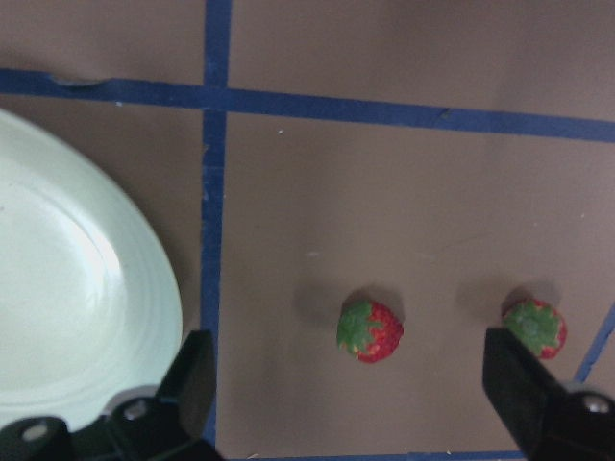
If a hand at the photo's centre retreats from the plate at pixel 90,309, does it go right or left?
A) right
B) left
A
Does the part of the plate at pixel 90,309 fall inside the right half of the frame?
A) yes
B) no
B
